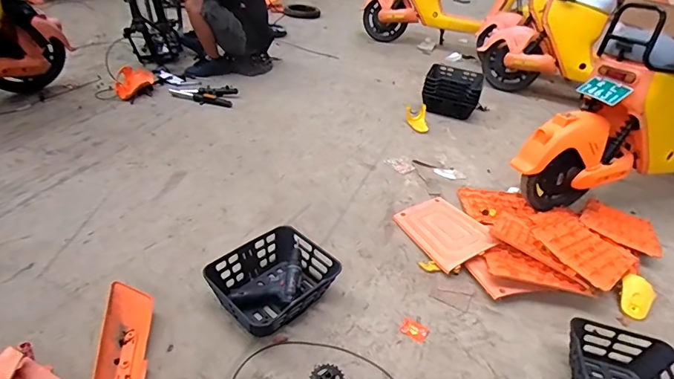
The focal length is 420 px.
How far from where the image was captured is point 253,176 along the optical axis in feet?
5.74

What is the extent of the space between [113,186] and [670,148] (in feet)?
7.24

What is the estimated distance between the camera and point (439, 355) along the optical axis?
1.13 meters

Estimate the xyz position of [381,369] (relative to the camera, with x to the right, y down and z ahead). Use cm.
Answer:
(11.5, 46.3, 107.4)

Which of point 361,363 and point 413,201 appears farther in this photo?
point 413,201

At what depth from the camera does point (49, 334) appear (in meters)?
1.06

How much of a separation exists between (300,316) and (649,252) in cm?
128.5

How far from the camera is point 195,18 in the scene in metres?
2.29

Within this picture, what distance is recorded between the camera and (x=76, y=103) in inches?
85.89

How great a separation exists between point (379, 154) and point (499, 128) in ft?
2.90

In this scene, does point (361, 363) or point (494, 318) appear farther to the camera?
point (494, 318)

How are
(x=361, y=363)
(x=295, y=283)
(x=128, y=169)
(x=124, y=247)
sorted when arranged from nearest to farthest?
1. (x=361, y=363)
2. (x=295, y=283)
3. (x=124, y=247)
4. (x=128, y=169)

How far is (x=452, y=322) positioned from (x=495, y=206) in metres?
0.66

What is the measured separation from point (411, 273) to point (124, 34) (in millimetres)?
2218

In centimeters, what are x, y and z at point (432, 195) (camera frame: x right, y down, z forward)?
(40.0, 2.3, 175.3)

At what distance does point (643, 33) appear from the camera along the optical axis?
4.675 ft

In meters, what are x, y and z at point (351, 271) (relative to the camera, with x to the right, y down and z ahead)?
(0.047, 0.265, 1.349)

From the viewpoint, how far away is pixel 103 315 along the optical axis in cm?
110.0

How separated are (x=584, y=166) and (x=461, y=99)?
934mm

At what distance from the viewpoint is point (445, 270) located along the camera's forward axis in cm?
138.8

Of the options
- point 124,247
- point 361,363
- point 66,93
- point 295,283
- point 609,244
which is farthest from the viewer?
point 66,93

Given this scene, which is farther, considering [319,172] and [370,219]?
[319,172]

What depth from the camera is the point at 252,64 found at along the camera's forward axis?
2769mm
